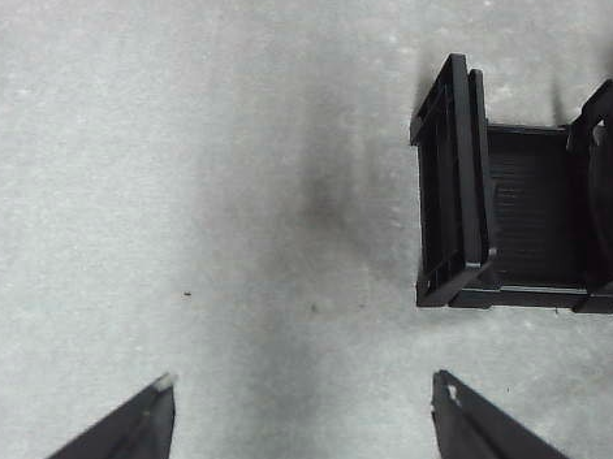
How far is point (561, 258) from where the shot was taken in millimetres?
365

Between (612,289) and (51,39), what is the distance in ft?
1.235

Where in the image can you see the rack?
(492, 185)

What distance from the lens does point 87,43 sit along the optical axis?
0.392 meters

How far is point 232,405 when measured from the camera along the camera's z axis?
321mm

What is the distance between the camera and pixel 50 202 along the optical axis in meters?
0.351

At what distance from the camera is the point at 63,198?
0.353 metres

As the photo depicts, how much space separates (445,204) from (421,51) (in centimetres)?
14.3

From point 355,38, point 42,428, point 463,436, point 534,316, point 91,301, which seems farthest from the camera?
point 355,38

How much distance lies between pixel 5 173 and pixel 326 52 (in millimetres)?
218

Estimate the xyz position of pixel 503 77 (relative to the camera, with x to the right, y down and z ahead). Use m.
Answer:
(0.136, -0.105, 0.415)

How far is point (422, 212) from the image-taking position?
367 mm

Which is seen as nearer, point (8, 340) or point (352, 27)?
point (8, 340)

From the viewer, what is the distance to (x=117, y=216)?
352 mm

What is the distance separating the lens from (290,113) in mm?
388

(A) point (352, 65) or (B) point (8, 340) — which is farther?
(A) point (352, 65)

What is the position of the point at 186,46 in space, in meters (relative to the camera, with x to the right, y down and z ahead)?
(-0.080, -0.122, 0.398)

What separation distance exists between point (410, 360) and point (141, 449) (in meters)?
0.258
